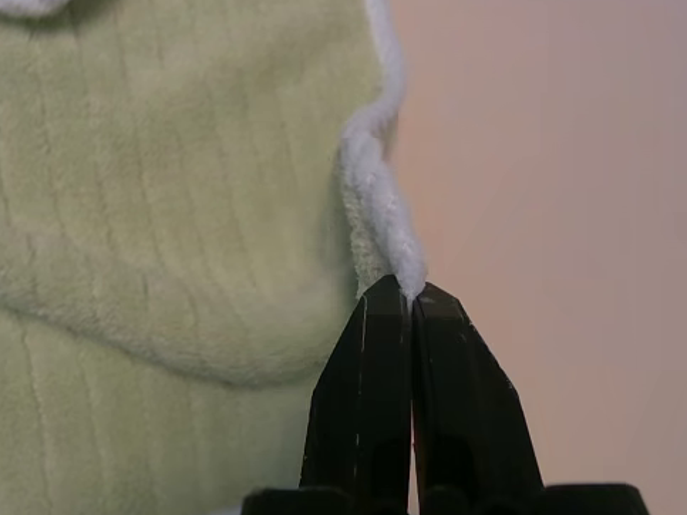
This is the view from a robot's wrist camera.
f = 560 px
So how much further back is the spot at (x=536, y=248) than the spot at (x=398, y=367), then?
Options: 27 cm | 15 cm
15 cm

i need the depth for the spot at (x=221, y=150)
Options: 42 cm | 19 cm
19 cm

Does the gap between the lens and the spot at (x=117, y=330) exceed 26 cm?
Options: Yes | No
No

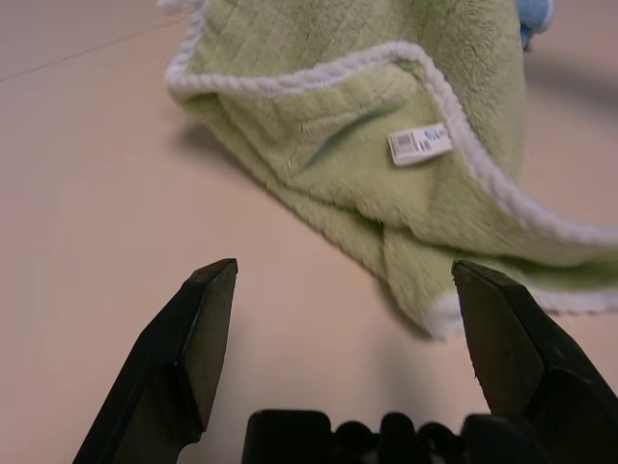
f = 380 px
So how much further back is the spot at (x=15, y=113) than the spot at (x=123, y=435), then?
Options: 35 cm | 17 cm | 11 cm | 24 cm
24 cm

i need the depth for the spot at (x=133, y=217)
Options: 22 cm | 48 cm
22 cm

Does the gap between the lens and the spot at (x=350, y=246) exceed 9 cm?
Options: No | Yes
Yes

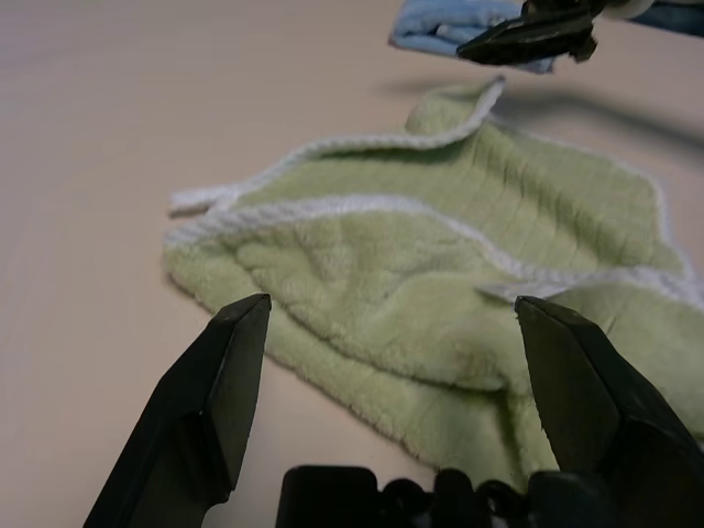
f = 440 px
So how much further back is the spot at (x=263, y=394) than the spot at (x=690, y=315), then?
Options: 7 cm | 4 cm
4 cm

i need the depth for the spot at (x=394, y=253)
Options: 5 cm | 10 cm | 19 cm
19 cm

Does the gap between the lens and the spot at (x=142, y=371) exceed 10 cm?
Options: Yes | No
Yes

